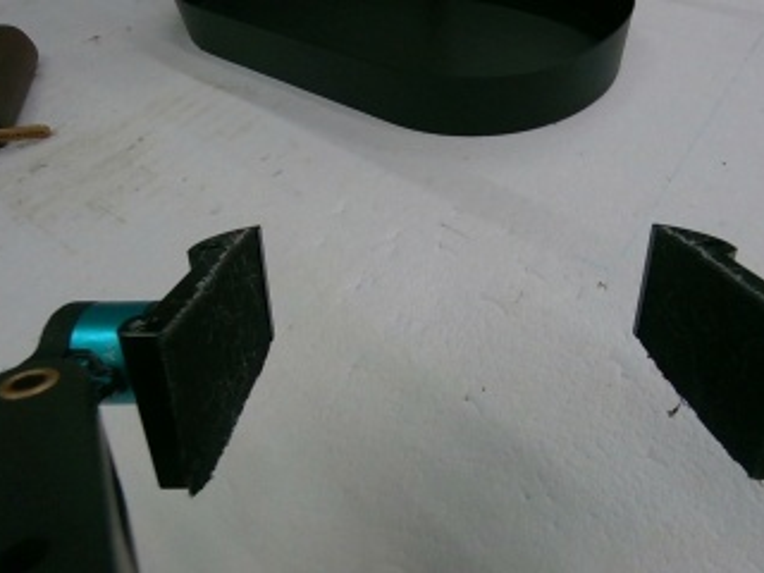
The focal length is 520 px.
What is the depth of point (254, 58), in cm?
29.1
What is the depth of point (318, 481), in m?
0.14
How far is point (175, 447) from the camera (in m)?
0.07
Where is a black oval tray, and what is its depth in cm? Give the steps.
Location: (473, 48)
Edges: (251, 68), (617, 68)
Size in the image = 617 − 251 = 366 px
Physical size ≈ 19.6 cm
Distance = focal length × physical size ÷ size in the image = 520 × 19.6 ÷ 366 = 27.8 cm
